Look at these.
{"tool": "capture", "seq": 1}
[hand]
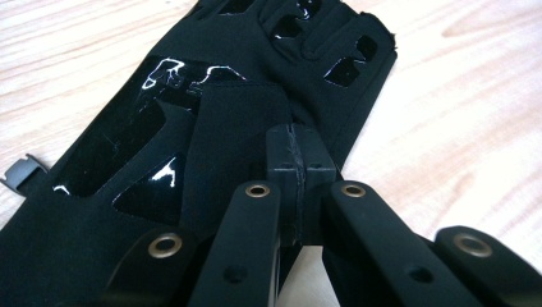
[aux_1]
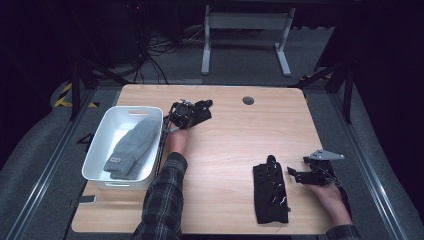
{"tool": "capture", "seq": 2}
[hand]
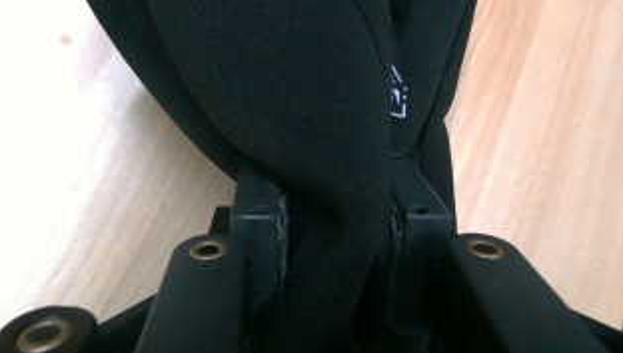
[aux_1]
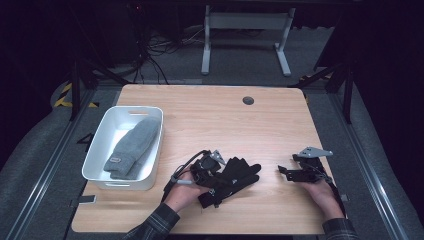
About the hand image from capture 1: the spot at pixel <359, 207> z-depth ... 69 mm
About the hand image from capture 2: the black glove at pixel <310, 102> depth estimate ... 94 mm
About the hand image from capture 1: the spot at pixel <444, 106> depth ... 132 mm
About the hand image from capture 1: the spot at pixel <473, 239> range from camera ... 60 mm
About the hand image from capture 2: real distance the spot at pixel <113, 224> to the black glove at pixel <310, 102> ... 76 mm
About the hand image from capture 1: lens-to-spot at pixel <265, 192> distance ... 77 mm
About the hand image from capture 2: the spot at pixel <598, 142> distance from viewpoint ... 183 mm
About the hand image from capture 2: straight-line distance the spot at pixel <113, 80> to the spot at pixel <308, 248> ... 94 mm
